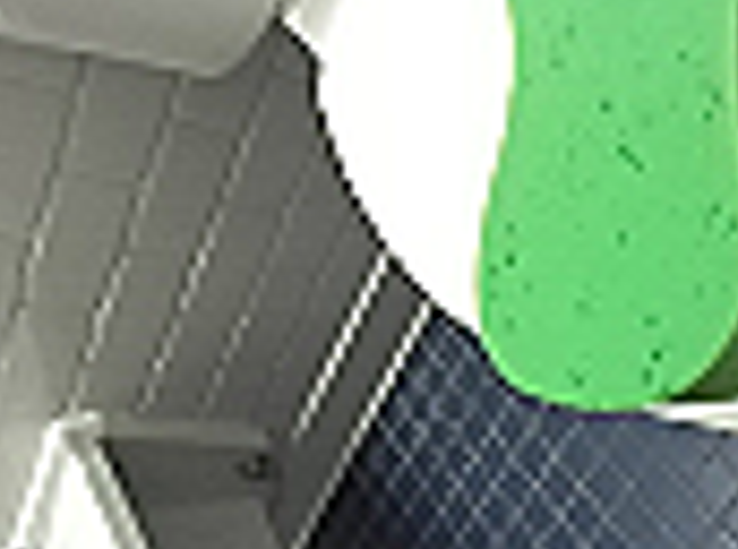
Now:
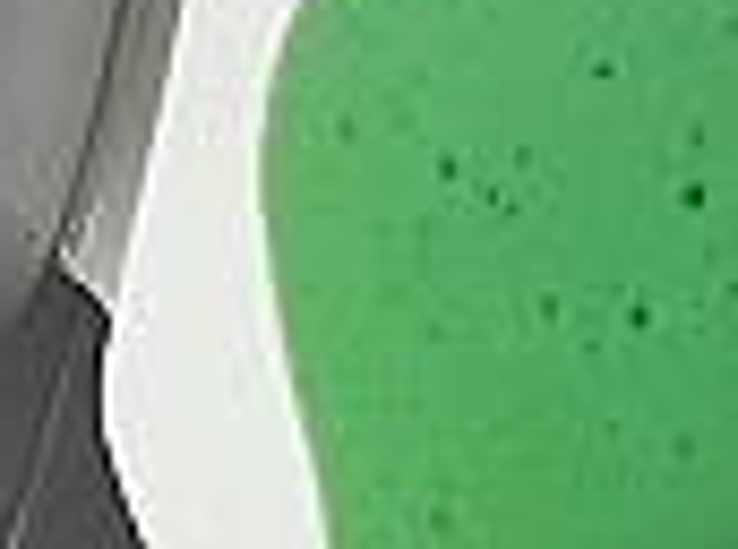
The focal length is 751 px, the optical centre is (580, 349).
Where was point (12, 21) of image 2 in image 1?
out of view
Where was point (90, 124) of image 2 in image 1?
out of view
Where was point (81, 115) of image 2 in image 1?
out of view
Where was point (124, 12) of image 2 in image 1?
out of view
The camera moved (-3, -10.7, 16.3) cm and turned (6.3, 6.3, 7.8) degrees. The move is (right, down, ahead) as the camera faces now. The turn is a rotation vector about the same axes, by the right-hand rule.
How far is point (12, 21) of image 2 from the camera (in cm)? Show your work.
Same point in image 1: out of view, so can't triangulate
Estimated depth ~ 26.5 cm
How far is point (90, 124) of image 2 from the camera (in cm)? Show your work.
Same point in image 1: out of view, so can't triangulate
Estimated depth ~ 29.1 cm
